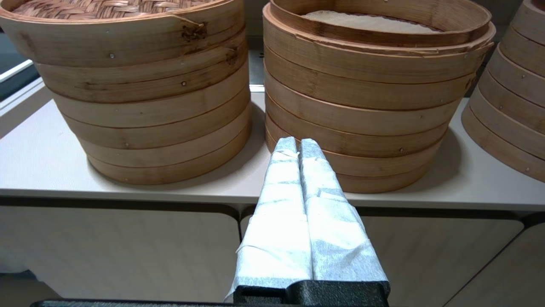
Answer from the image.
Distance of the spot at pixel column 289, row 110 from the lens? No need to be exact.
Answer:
32cm.
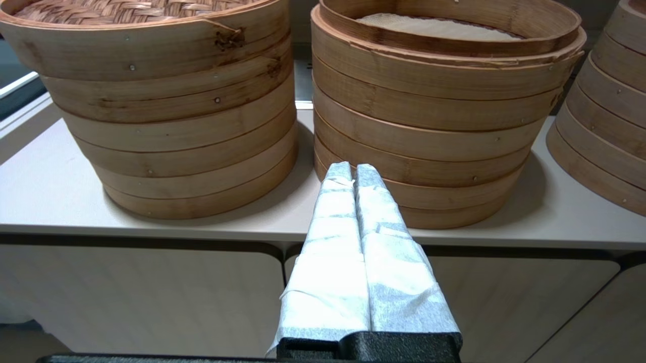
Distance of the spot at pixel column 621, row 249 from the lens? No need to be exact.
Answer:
37cm.
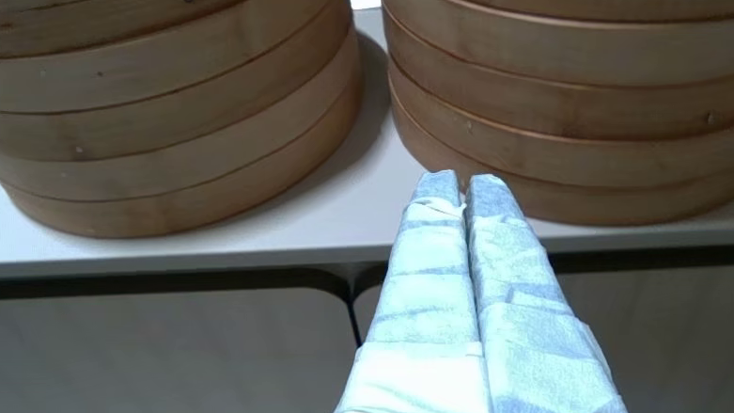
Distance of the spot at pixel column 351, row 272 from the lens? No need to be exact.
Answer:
38cm.
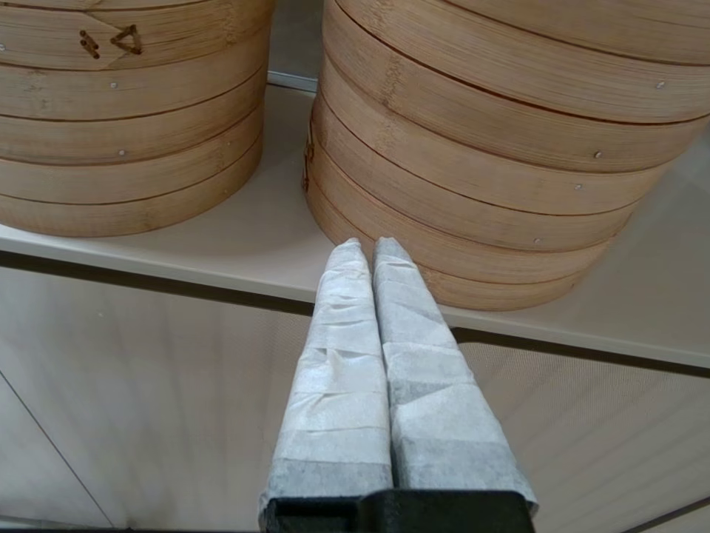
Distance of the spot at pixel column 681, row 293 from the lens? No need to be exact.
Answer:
45cm.
